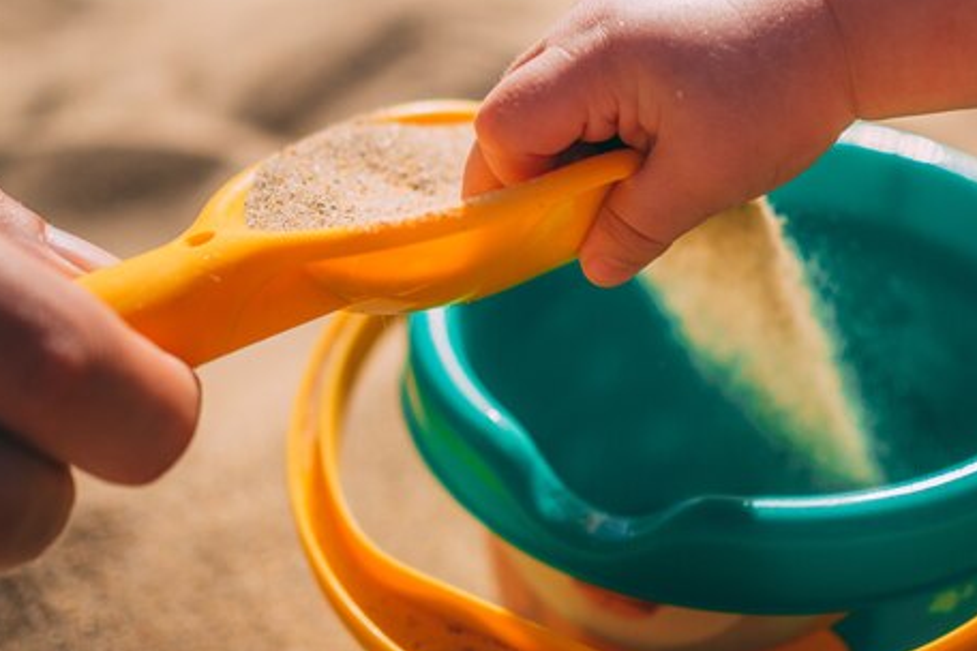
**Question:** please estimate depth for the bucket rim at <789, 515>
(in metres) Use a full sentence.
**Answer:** Seen from the camera, the bucket rim at <789, 515> lies at a depth of 0.427 metres.

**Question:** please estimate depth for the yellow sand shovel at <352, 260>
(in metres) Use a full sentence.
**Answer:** Seen from the camera, the yellow sand shovel at <352, 260> lies at a depth of 0.420 metres.

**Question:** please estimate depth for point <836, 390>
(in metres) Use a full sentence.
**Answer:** Seen from the camera, point <836, 390> lies at a depth of 0.512 metres.

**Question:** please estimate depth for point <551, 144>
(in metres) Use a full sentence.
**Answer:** Seen from the camera, point <551, 144> lies at a depth of 0.446 metres.

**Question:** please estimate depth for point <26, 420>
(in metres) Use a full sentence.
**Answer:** Seen from the camera, point <26, 420> lies at a depth of 0.372 metres.

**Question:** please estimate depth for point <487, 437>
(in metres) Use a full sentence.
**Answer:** Seen from the camera, point <487, 437> lies at a depth of 0.447 metres.

